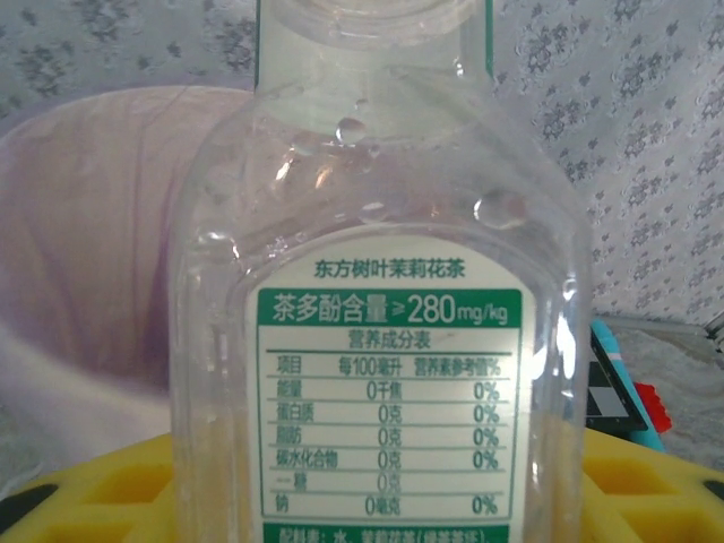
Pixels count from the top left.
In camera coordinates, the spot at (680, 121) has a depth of 512 millimetres.
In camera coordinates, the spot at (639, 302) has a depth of 763 millimetres.
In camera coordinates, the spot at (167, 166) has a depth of 348 millimetres.
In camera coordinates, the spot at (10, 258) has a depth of 235 millimetres.
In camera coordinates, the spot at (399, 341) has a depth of 55 millimetres.
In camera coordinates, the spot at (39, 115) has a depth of 256 millimetres.
